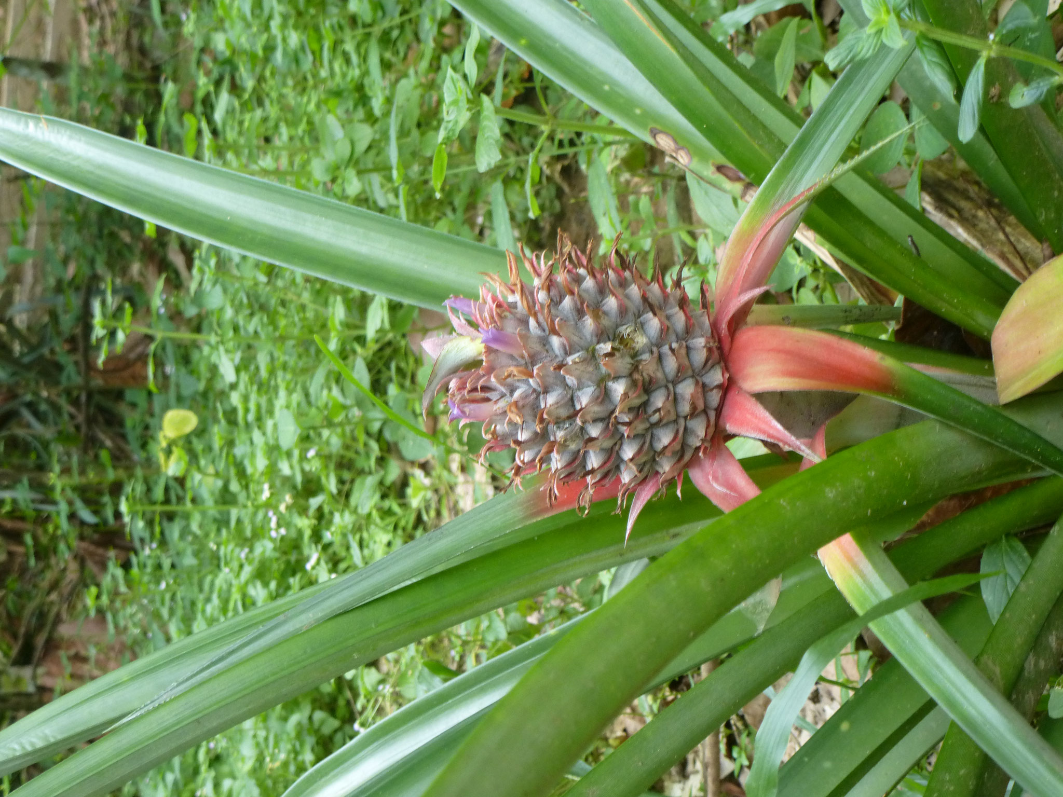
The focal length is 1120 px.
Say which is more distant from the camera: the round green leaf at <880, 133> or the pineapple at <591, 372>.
The round green leaf.
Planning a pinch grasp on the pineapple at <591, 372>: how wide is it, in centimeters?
Approx. 10.3 cm.
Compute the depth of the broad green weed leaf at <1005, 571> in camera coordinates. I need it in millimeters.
Approx. 496 mm.
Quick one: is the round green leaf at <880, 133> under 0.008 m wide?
No.
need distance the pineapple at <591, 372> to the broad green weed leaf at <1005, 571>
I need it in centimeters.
Approx. 20.9 cm.
